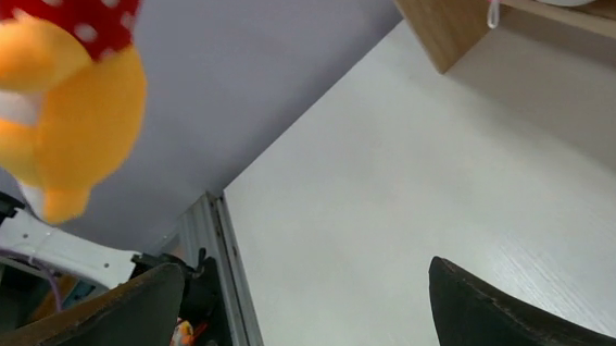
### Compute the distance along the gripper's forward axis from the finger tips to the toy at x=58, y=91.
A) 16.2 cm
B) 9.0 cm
B

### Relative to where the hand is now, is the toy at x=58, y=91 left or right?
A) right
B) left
B

